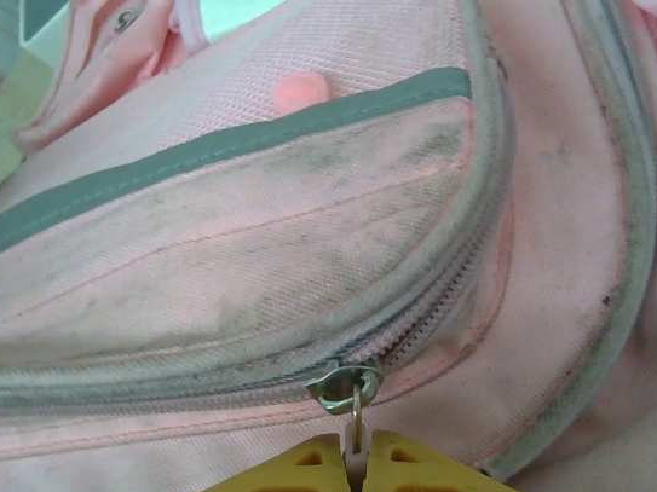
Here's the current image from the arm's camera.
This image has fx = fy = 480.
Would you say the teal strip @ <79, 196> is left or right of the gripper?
left
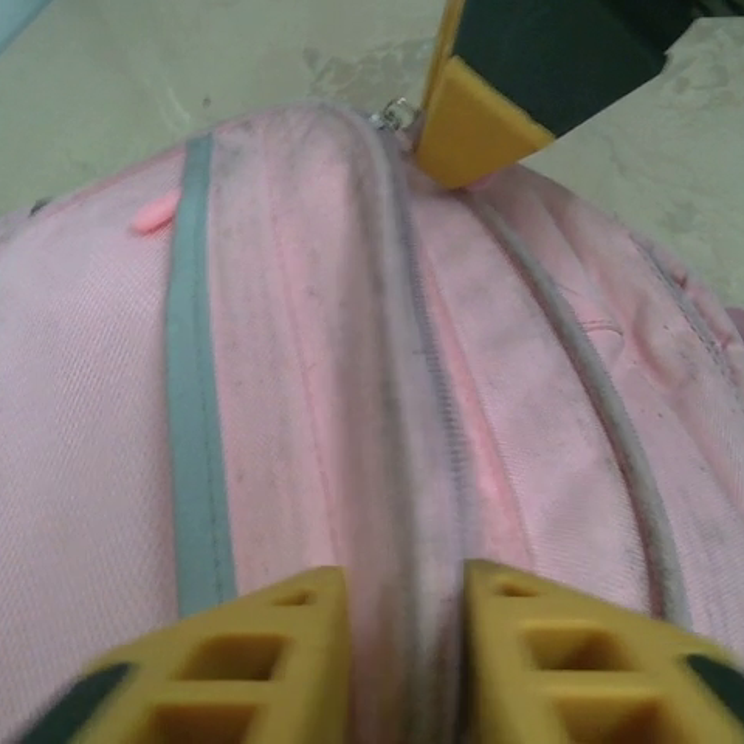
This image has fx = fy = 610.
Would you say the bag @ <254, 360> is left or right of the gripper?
left
